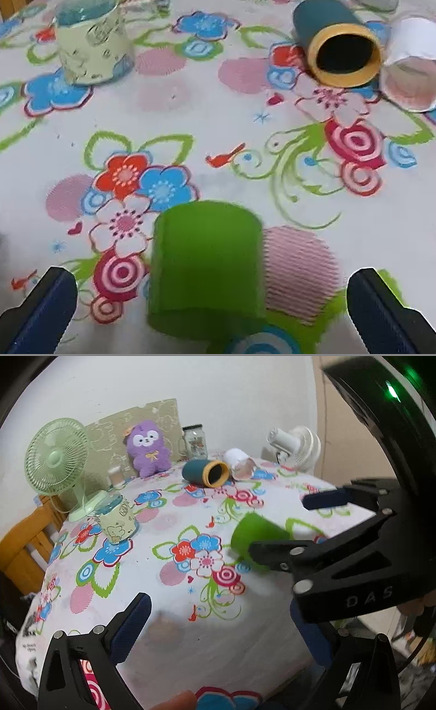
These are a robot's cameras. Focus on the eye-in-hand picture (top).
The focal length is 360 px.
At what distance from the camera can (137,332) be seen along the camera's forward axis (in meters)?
0.15

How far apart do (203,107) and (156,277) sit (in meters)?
0.16

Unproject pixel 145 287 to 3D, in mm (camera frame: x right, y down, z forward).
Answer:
(-36, 55, 170)

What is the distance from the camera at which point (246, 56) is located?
324 millimetres

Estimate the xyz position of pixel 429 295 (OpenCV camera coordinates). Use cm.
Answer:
(11.6, 6.5, 16.2)

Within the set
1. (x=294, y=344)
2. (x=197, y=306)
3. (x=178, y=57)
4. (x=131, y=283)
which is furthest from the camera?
(x=178, y=57)

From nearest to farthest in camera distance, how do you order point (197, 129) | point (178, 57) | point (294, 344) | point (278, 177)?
point (294, 344), point (278, 177), point (197, 129), point (178, 57)

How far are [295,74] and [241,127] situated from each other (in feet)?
0.30

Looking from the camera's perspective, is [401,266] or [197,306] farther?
[401,266]

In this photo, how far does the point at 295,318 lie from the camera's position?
0.521 feet

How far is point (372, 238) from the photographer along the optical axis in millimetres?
189

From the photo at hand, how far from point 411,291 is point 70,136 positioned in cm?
24.7

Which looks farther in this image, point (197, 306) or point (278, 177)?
point (278, 177)

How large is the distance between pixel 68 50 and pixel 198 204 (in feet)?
0.65

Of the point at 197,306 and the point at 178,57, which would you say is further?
the point at 178,57

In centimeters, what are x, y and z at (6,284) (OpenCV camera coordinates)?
(-11.6, 6.0, 16.4)

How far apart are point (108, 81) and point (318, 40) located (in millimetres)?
183

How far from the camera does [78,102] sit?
10.89 inches

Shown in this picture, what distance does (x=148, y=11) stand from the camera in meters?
0.41

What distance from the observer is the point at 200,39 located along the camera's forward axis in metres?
0.35

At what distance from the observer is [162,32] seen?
1.193 ft

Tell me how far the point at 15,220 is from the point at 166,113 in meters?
0.13

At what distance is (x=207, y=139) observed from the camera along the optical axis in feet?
0.80
